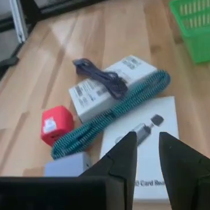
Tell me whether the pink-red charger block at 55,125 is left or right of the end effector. Left
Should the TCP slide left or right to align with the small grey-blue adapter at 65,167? Left
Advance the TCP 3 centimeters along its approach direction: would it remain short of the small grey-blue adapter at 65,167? Yes
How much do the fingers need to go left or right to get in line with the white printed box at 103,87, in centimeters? Left: 4.6 centimeters
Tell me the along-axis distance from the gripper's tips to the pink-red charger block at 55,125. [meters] 0.110 meters
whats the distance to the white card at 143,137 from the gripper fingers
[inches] 3.8 inches
